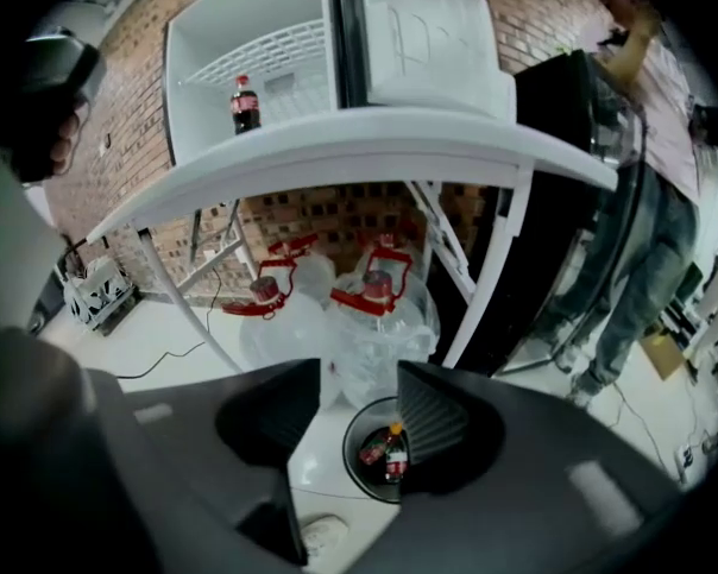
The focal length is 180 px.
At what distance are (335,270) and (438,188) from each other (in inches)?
21.69

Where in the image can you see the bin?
[352,453]

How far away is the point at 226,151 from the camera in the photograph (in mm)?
78

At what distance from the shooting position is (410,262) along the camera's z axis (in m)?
0.390

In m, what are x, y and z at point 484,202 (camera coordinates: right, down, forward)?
(0.515, -0.339, 0.603)

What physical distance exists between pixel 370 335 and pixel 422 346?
0.119 m

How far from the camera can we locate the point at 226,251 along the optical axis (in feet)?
1.788

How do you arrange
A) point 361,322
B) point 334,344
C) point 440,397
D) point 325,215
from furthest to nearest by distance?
point 325,215
point 334,344
point 361,322
point 440,397

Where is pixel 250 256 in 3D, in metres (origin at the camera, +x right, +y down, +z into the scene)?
(-0.463, -0.128, 0.687)

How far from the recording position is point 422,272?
0.645 metres

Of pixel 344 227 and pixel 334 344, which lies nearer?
pixel 334 344

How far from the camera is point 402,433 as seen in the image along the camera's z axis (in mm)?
451

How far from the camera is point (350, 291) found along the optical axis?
408 millimetres

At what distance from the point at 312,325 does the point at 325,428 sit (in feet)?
1.408

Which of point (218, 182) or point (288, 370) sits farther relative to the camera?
point (218, 182)

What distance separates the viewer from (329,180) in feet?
0.370

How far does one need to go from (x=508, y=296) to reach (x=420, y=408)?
0.564m

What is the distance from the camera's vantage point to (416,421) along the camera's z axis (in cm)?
8.3
